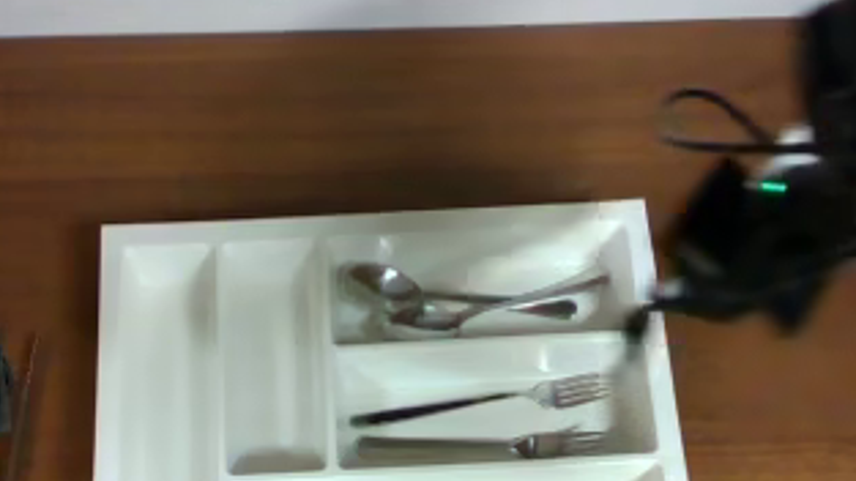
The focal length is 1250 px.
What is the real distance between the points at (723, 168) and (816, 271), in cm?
8.6
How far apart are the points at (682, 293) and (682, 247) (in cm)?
5.0
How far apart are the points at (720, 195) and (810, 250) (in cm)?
6.8
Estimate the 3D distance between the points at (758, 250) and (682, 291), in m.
0.070
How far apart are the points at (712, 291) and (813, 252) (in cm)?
6.8
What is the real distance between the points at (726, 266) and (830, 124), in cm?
13.5
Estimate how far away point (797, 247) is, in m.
0.680
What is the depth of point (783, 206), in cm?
68.3
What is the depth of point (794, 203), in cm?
68.7
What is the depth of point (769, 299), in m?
0.724
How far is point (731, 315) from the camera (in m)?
0.742
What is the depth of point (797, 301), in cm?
73.2
